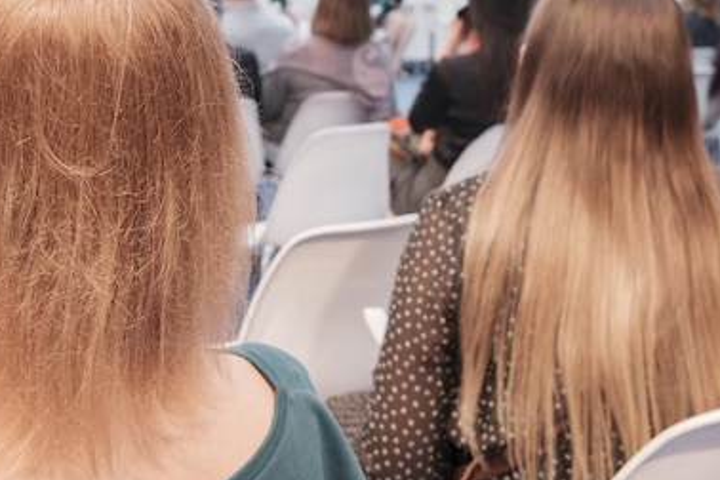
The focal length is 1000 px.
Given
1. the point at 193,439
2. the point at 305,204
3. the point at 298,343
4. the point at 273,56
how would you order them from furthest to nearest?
the point at 273,56, the point at 305,204, the point at 298,343, the point at 193,439

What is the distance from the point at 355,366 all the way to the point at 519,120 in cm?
77

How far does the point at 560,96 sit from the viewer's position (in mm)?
1370

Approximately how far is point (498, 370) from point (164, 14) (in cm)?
78

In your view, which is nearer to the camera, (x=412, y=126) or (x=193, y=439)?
(x=193, y=439)

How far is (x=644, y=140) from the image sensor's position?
1353mm

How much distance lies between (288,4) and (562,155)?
8360 mm

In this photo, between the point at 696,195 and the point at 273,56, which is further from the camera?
the point at 273,56

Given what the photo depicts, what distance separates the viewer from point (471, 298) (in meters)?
1.32

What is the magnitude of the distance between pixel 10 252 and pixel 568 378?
0.79m

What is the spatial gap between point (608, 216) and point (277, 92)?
302 centimetres

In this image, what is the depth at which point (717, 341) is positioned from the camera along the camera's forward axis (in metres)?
1.33

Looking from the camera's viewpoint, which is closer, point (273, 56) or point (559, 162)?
point (559, 162)

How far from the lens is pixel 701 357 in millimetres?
1318

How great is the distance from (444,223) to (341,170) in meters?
1.88

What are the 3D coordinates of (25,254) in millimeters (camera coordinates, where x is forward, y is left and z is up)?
(707, 241, -10)

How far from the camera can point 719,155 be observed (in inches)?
215

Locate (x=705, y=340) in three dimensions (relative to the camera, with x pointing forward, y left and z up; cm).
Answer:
(132, -44, -13)

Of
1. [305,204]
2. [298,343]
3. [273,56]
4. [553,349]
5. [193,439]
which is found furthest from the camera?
[273,56]

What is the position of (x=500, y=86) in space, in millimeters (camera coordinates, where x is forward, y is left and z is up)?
(3183, -442, 486)

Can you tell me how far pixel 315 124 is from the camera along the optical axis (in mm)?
4067

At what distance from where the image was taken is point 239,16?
4726 mm

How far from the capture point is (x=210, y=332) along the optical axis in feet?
2.71
